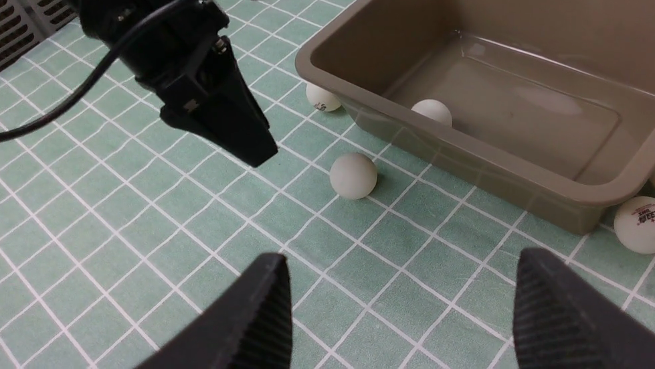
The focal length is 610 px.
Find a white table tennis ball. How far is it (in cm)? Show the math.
Location: (645, 226)
Edges: (644, 196), (644, 253)
Size in the image = 253 - 196 = 57 px
Actual size: about 3.9 cm
Distance = focal length * actual size / size in the image = 610 * 3.9 / 57 = 41.7 cm
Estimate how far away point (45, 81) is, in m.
0.74
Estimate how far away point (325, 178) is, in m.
0.55
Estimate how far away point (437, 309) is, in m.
0.44
